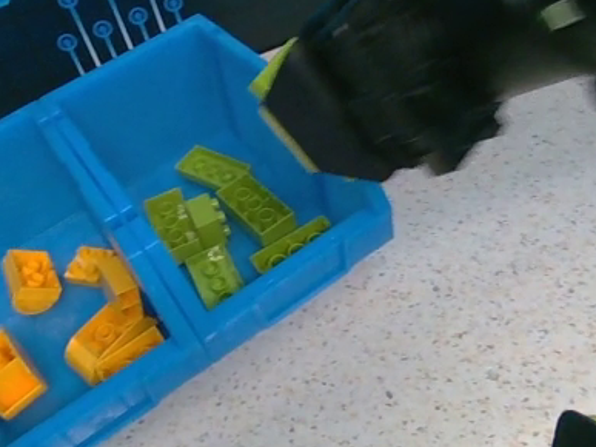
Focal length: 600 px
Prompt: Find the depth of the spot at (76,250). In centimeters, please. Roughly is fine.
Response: 49 centimeters

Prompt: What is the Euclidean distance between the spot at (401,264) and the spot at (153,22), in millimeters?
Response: 352 millimeters

